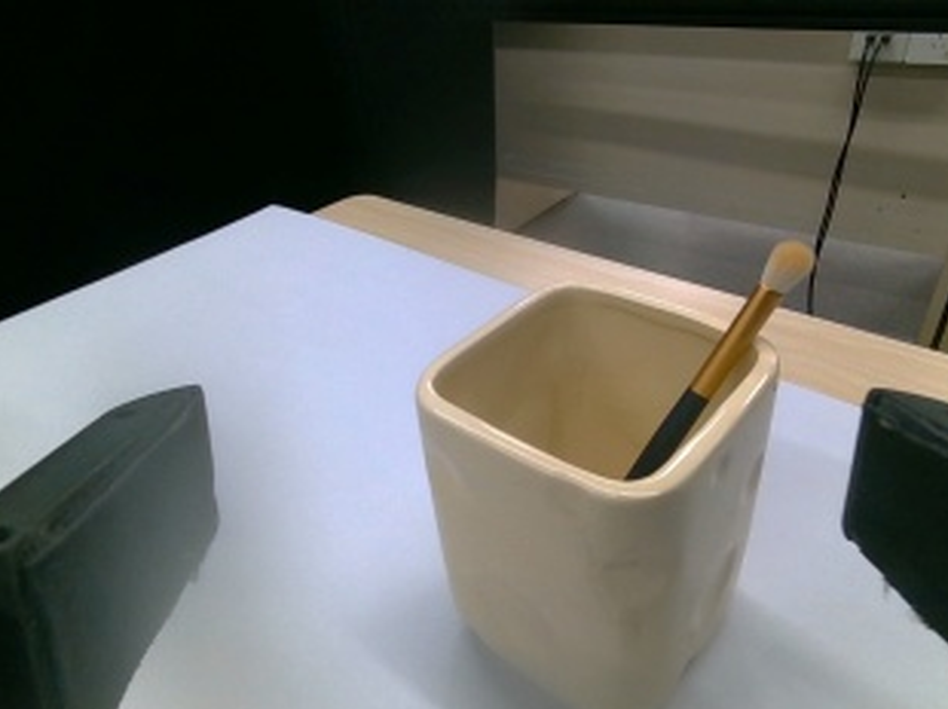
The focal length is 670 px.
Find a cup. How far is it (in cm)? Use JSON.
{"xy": [594, 536], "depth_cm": 15.6}
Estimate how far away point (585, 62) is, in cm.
148.5
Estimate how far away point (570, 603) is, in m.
0.177
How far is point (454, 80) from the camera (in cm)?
126.1
